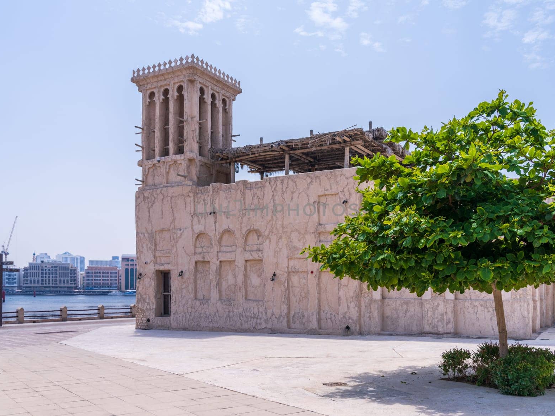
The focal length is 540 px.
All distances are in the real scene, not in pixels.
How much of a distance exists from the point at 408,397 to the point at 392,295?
420 inches

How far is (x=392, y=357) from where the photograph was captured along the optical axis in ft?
46.6

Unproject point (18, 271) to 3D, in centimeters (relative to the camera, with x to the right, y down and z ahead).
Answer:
(-1471, 360, 3033)

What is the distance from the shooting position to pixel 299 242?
21643mm

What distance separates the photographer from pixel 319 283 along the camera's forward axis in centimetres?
2107

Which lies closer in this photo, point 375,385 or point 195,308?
point 375,385

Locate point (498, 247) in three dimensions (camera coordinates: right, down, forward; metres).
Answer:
(4.09, 0.73, 9.95)

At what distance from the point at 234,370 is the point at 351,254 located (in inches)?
184

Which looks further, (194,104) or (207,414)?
(194,104)

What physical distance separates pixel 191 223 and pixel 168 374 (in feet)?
42.7

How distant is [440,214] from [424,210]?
299mm

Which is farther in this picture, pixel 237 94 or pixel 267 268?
pixel 237 94

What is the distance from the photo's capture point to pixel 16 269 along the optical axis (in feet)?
97.9

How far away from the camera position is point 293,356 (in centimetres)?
1487

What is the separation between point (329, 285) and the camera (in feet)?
68.5

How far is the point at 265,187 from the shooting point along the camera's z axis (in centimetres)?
2281

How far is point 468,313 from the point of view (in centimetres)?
1868

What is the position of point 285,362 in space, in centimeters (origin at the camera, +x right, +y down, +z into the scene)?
(21, 399, 1377)

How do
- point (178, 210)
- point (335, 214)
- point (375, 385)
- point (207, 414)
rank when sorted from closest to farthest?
point (207, 414) → point (375, 385) → point (335, 214) → point (178, 210)

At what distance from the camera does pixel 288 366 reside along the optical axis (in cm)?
1325

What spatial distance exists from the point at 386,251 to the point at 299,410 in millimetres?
3065

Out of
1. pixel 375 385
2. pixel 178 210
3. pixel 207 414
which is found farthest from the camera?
pixel 178 210

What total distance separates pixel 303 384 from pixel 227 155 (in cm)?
1604
